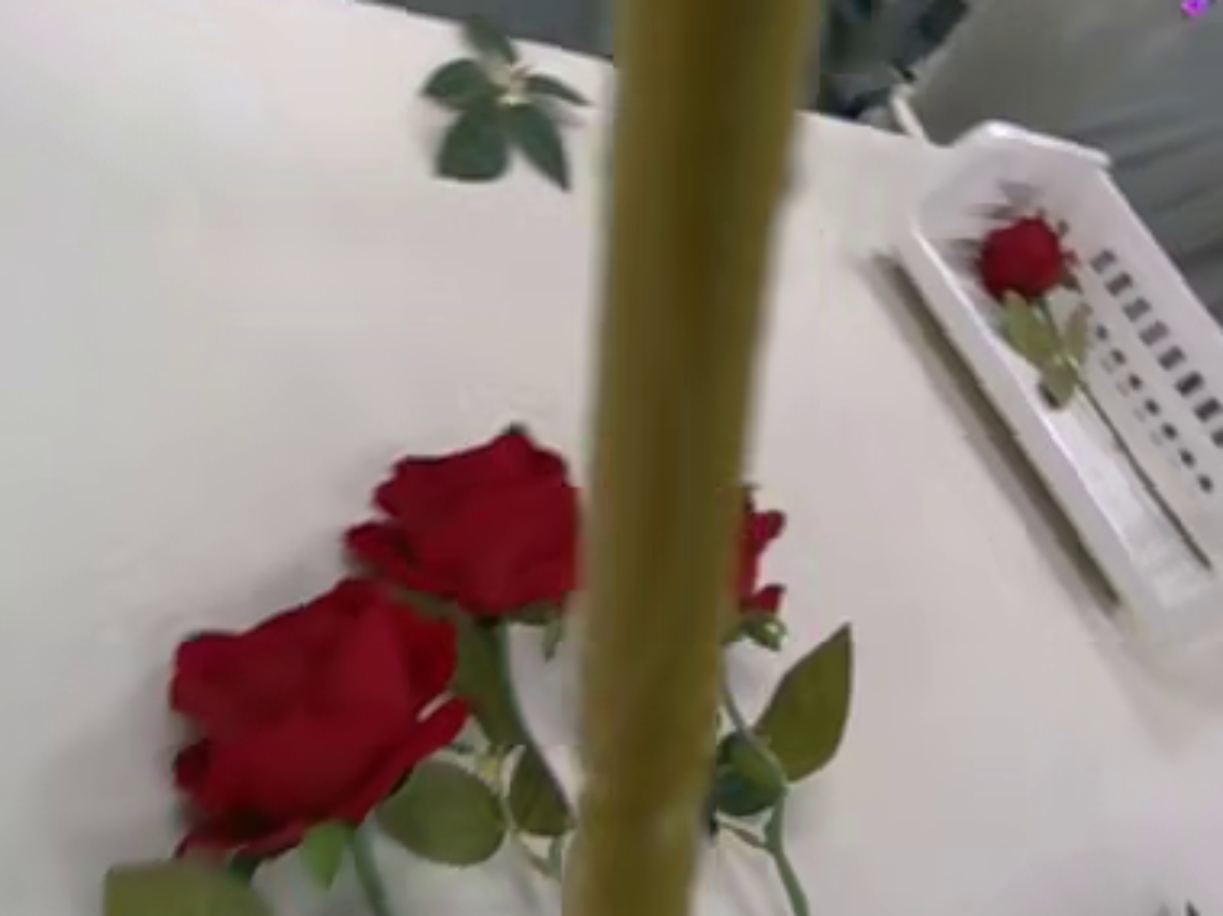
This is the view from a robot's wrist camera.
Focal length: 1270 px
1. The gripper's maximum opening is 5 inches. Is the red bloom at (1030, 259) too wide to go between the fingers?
No.
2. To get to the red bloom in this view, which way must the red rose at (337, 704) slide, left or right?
right
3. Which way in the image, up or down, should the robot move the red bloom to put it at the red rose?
down
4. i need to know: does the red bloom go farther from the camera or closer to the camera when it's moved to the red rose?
closer
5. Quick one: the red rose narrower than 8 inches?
Yes.
